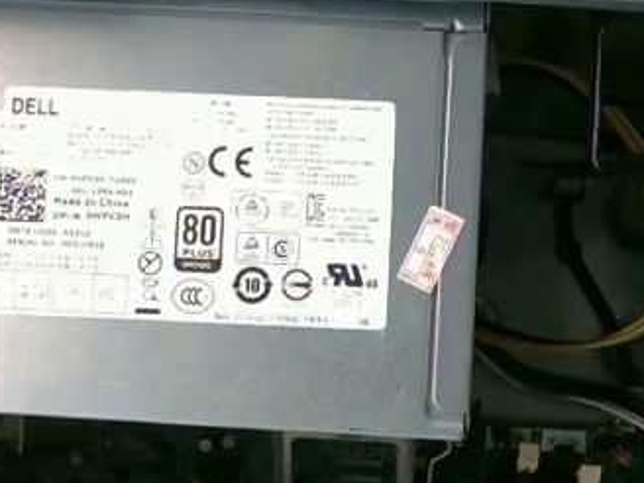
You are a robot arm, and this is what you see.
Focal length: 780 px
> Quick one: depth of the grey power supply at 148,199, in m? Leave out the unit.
0.148
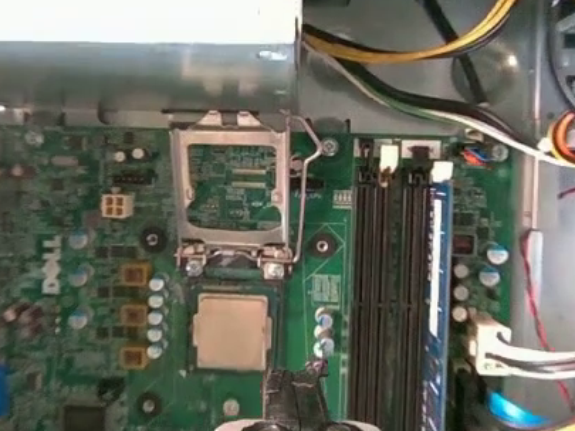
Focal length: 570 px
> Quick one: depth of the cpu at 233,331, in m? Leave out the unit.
0.246
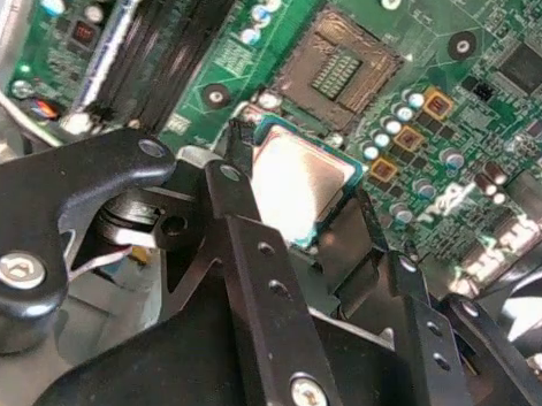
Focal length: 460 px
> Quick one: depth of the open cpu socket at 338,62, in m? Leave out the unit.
0.192
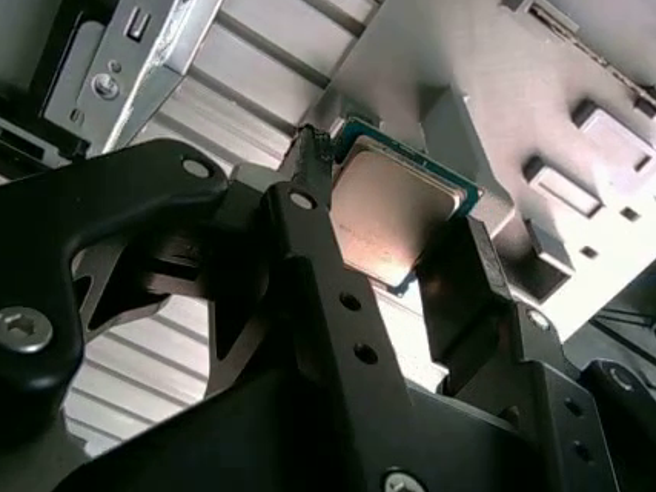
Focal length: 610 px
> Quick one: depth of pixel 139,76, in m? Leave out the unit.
0.218
